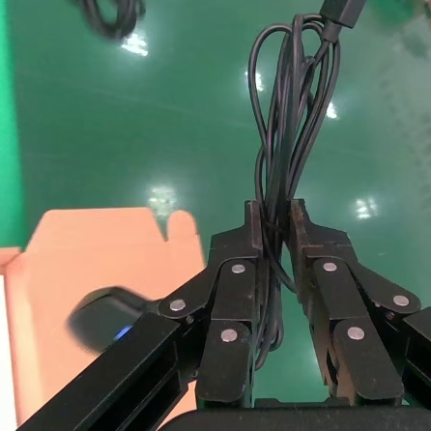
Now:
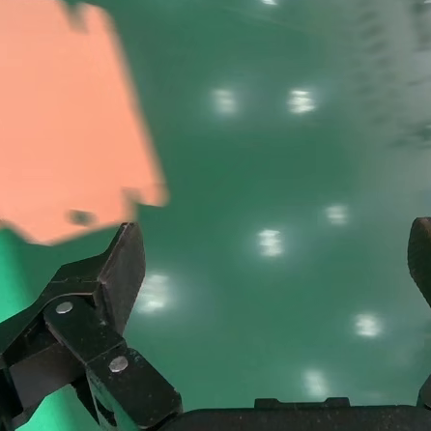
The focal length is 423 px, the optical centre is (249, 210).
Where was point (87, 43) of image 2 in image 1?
[173, 246]
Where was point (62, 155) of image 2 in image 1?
hidden
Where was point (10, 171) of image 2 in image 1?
hidden
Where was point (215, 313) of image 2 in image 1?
out of view
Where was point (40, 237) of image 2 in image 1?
out of view
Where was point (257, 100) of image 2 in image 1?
hidden
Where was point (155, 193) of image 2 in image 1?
hidden
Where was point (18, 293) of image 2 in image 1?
out of view
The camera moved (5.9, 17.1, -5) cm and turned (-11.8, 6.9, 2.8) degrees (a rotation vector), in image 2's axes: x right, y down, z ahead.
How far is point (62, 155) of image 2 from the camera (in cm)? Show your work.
Same point in image 1: hidden, so can't triangulate
Depth ≈ 53.2 cm
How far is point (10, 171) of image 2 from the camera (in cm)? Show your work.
Same point in image 1: hidden, so can't triangulate
Depth ≈ 48.7 cm
